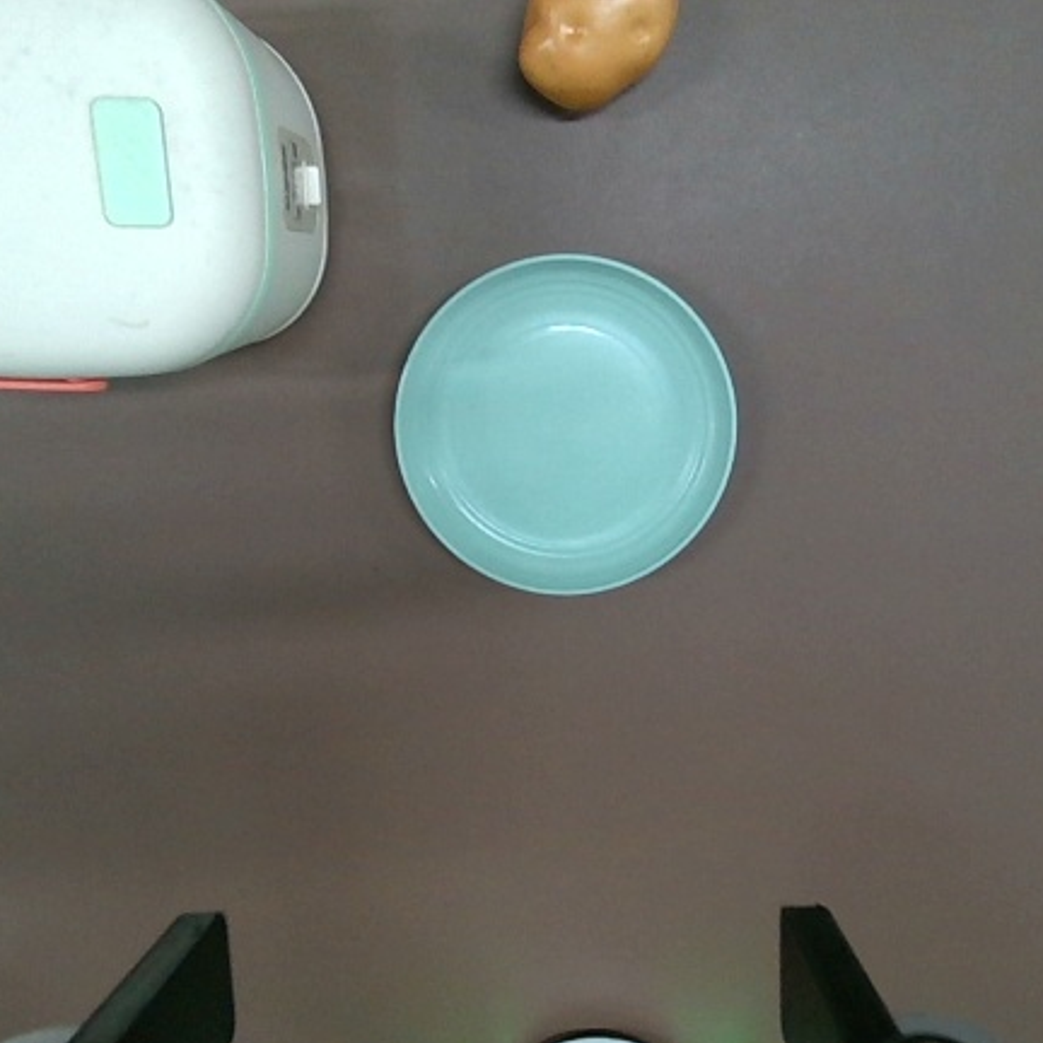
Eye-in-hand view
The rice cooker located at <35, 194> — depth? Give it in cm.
34.6 cm
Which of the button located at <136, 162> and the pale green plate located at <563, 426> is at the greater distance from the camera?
The pale green plate
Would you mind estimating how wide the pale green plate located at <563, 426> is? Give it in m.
0.199 m
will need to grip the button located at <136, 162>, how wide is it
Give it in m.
0.025 m
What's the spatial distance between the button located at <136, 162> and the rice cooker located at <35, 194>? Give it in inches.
1.6 in
